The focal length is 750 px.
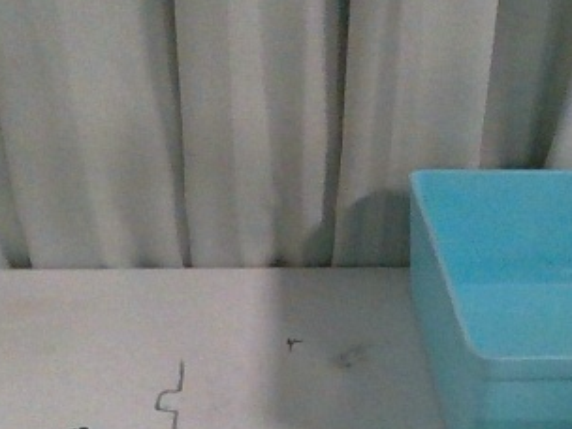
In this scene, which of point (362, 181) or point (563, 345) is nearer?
point (563, 345)

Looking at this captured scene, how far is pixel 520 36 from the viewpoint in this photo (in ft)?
1.830

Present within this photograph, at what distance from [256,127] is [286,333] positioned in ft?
0.516

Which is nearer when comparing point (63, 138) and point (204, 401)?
point (204, 401)

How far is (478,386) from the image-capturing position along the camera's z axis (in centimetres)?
37.8

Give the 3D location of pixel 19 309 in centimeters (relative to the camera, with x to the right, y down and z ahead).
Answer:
(-20.9, 7.6, 59.6)

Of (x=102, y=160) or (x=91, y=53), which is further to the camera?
(x=102, y=160)

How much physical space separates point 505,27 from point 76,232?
37.4 centimetres

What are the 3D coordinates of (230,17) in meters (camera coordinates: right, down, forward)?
(-0.037, -0.133, 0.527)

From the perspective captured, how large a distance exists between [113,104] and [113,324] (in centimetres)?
16.5

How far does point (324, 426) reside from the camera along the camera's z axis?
47.1 cm

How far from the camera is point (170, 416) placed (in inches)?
19.05

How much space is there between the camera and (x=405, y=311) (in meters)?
0.584

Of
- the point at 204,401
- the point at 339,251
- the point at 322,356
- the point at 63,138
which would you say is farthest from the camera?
the point at 339,251

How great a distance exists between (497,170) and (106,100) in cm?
29.9

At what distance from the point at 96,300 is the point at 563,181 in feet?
1.246

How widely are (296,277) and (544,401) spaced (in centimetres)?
28.6

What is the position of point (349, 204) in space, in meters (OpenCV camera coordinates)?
(0.051, -0.008, 0.612)

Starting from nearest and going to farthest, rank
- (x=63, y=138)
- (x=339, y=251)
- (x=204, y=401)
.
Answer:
(x=204, y=401) < (x=63, y=138) < (x=339, y=251)

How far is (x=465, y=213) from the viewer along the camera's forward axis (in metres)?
0.590

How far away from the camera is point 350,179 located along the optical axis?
23.50 inches

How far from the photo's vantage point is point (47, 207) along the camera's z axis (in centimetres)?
61.7

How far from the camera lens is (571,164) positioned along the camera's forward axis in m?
0.593
